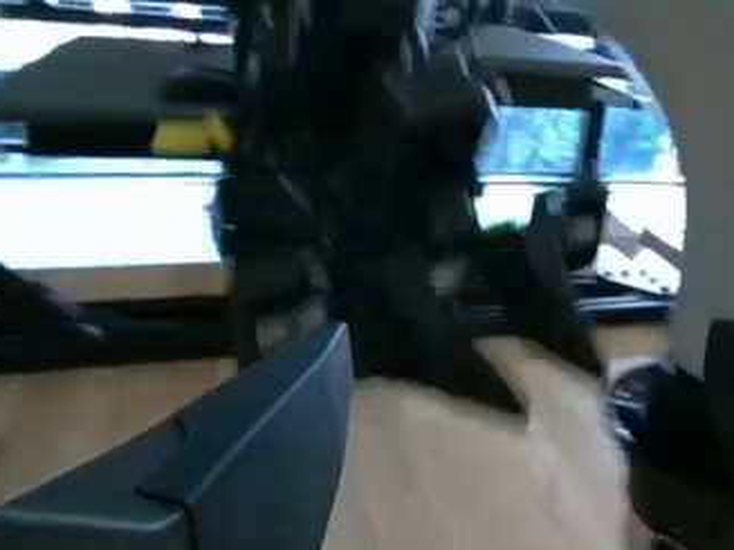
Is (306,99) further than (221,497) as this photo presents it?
Yes

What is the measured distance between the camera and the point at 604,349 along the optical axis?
62.0cm

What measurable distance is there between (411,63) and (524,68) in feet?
2.151

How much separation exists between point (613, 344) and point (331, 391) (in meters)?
0.577

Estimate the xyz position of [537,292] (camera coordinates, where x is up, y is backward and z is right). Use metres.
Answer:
(-0.008, -0.301, 0.072)

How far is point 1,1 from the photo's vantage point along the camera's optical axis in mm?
2569

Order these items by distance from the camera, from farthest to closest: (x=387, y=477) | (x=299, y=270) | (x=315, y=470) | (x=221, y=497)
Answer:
(x=387, y=477) → (x=299, y=270) → (x=315, y=470) → (x=221, y=497)

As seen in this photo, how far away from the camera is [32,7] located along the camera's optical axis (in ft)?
8.385

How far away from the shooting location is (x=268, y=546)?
7.8 centimetres

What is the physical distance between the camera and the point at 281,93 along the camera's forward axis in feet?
1.035

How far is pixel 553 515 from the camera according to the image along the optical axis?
1.433ft

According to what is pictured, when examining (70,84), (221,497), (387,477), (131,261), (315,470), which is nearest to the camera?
(221,497)

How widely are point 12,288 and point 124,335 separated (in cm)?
8.3

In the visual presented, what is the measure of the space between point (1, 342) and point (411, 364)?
411 mm

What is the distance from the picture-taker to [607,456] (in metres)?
0.487

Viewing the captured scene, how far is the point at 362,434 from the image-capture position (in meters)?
0.508

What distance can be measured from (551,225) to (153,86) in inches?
29.45

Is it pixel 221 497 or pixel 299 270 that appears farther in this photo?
pixel 299 270

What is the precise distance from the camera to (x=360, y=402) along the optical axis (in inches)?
21.45

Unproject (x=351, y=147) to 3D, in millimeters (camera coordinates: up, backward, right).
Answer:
(53, -302, -6)

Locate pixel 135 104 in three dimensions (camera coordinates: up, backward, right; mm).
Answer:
(196, -858, -261)

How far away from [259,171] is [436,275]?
0.096 meters

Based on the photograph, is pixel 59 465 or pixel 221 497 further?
pixel 59 465
